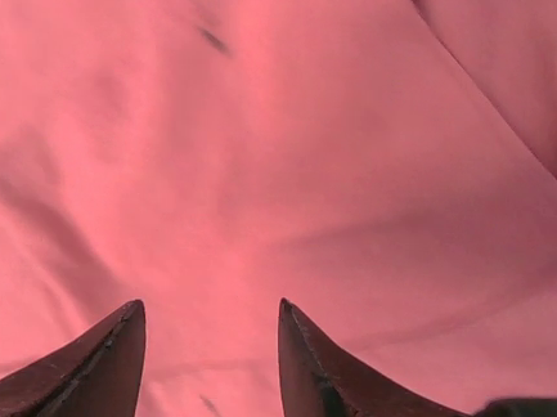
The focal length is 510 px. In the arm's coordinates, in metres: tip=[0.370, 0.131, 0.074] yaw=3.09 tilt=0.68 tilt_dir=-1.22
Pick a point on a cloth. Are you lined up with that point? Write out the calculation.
Cloth: at (376, 135)
Spot straight below the gripper: (262, 259)
Gap right in the image: about 0.042 m
Gap up in the image: about 0.049 m
Image right, in the arm's axes = (cos(yaw), sin(yaw)) = (cos(3.09), sin(3.09)) = (-0.999, 0.052)
Image up, in the arm's axes = (-sin(yaw), cos(yaw)) = (-0.052, -0.999)
Move = gap right * image right + gap up * image up = 0.042 * (-0.999, 0.052) + 0.049 * (-0.052, -0.999) = (-0.045, -0.047) m
New position = tip + move = (0.370, 0.131) + (-0.045, -0.047) = (0.325, 0.084) m
Distance to move = sqrt((-0.045)^2 + (-0.047)^2) = 0.065 m
Lined up (within 0.02 m)? 0.065 >= 0.02, so no
